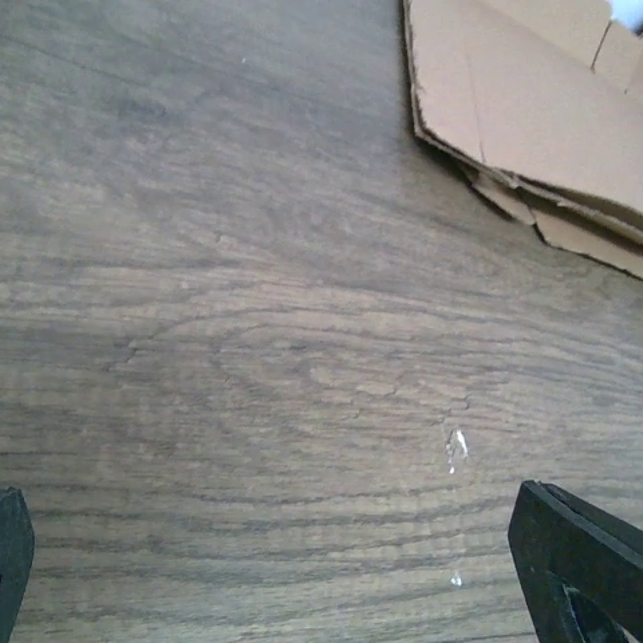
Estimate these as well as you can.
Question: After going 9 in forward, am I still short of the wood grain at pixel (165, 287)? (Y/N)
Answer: N

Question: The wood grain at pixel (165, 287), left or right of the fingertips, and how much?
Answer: left by 1.7 in

